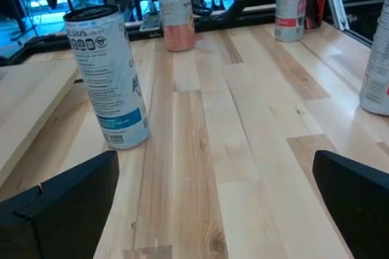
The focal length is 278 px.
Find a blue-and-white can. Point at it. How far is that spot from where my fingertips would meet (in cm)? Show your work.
Where the fingertips would meet: pixel (217, 163), depth: about 11.0 cm
Blue-and-white can: pixel (108, 74), depth: about 27.3 cm
Ahead = object depth - fingertip depth = 27.3 - 11.0 = 16.3 cm
Right of the fingertips: about -9.2 cm
Down from the fingertips: about -6.0 cm
Straight-line distance = sqrt(ahead^2 + right^2 + down^2) = sqrt(16.3^2 + (-9.2)^2 + (-6.0)^2) = 19.7 cm
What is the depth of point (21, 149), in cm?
28.7
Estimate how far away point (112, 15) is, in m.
0.251
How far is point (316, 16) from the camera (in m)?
0.567
